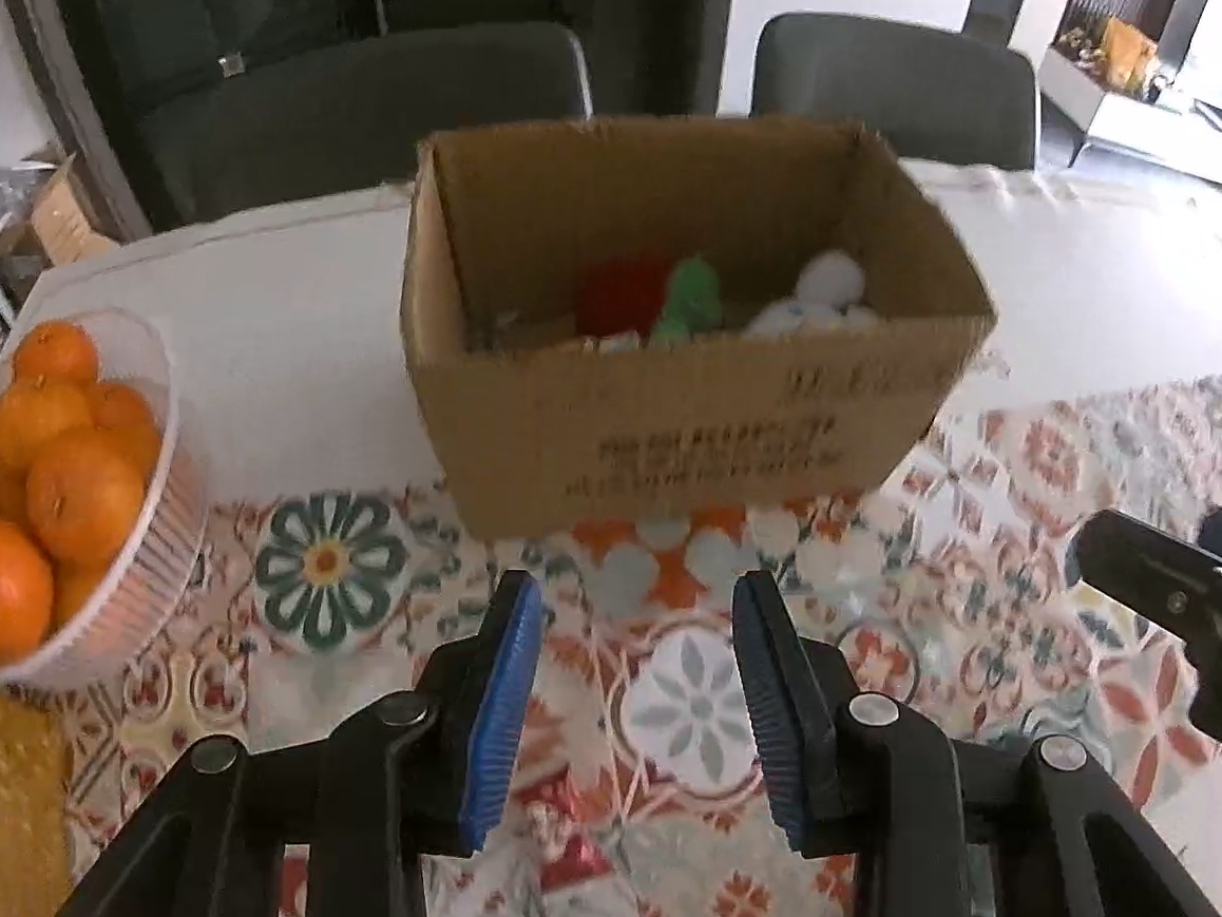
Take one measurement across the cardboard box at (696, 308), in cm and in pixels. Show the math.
Actual span ≈ 19.5 cm
Edge pixels: (672, 119), (721, 503)
Span in pixels = √((721 - 672)² + (503 - 119)²) = 387 px
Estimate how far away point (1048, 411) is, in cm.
40.1
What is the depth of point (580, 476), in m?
0.282
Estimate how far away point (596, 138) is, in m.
0.297
